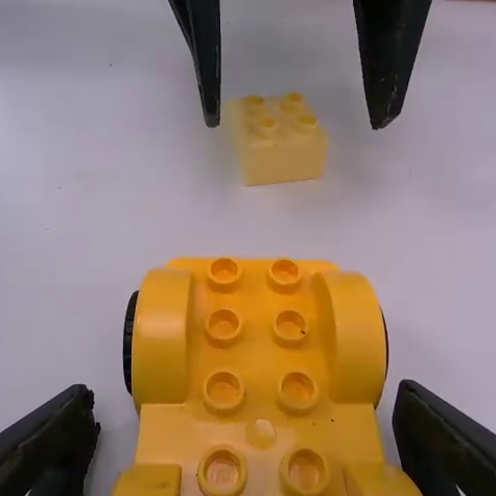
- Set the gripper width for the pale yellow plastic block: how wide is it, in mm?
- 37 mm
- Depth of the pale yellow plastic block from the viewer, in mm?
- 162 mm
